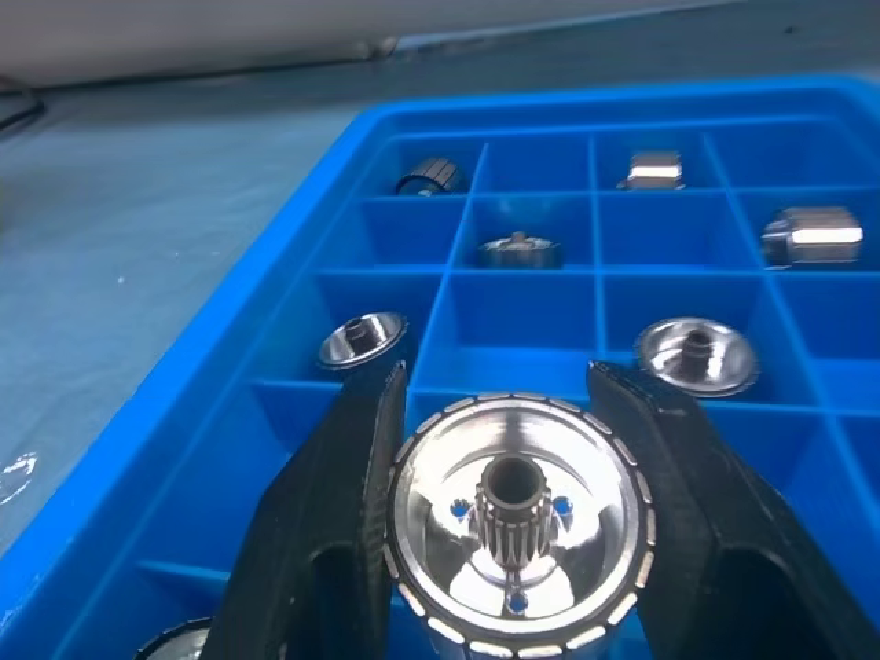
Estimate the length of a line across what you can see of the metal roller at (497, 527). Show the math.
True size ≈ 3.7 cm
Opposite edges: (387, 527), (655, 527)
Size in the image = 655 - 387 = 268 px
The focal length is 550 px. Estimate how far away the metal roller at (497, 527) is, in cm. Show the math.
Depth = focal length * true size / size in the image = 550 * 3.7 / 268 = 7.6 cm
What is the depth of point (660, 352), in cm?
15.9
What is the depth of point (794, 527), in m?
0.062
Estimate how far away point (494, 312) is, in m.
0.185
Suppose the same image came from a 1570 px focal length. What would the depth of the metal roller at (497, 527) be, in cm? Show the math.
Depth = focal length * true size / size in the image = 1570 * 3.7 / 268 = 21.7 cm
